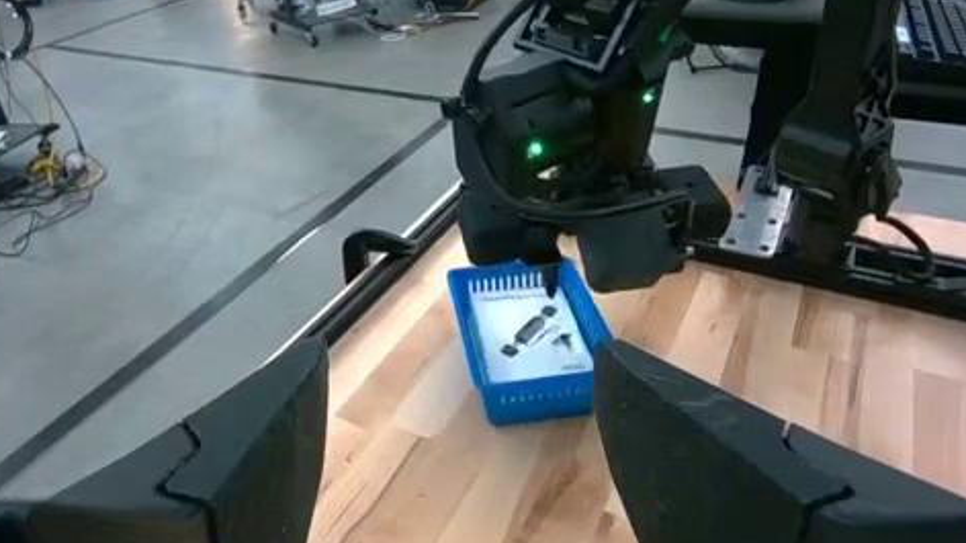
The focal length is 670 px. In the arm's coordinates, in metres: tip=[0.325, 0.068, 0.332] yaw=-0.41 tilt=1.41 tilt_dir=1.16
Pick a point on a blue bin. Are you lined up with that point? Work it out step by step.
Blue bin: at (527, 347)
Going straight down, the gripper lands: below the picture
Offset right in the picture ~ 0.084 m
Offset up in the picture ~ 0.347 m
Picture right, in the arm's axes = (cos(yaw), sin(yaw)) = (cos(-0.41), sin(-0.41)) = (0.917, -0.399)
Picture up, in the arm's axes = (-sin(yaw), cos(yaw)) = (0.399, 0.917)
Move = offset right * picture right + offset up * picture up = 0.084 * (0.917, -0.399) + 0.347 * (0.399, 0.917) = (0.215, 0.285) m
New position = tip + move = (0.325, 0.068) + (0.215, 0.285) = (0.540, 0.353) m
Length of the move = sqrt(0.215**2 + 0.285**2) = 0.357 m
Lined up (within 0.02 m)? 0.357 >= 0.02, so no
